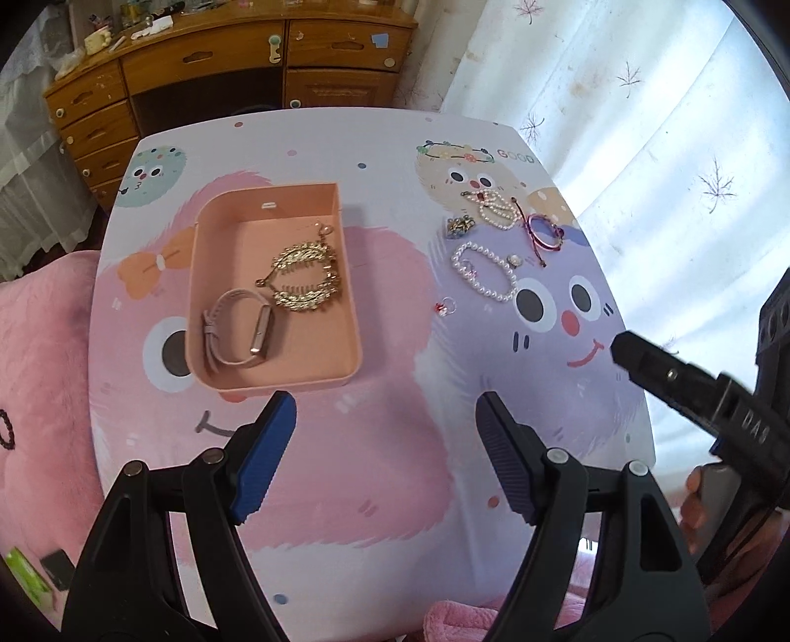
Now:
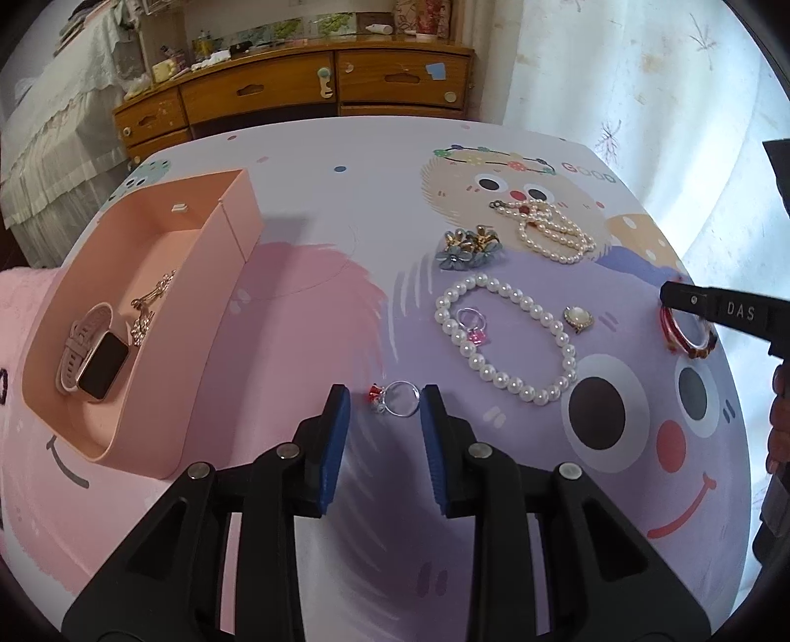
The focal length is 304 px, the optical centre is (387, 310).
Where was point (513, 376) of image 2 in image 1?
[492, 291]
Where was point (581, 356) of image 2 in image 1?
[518, 279]
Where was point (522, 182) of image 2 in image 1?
[475, 173]
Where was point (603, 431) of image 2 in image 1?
[533, 314]
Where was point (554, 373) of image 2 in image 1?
[507, 287]
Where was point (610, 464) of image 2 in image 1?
[539, 329]
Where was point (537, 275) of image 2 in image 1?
[492, 238]
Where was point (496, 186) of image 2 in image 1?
[461, 178]
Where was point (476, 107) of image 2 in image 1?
[411, 71]
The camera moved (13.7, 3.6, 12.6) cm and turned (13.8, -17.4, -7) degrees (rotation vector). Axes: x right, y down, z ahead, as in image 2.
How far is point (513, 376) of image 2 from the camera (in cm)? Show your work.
Match in image 1: (492, 291)
Lens distortion: too large to triangulate
Depth by eye ~ 13.8 cm
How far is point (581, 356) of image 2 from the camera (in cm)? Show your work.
Match in image 1: (518, 279)
Lens distortion: too large to triangulate
Depth by eye ~ 14.4 cm
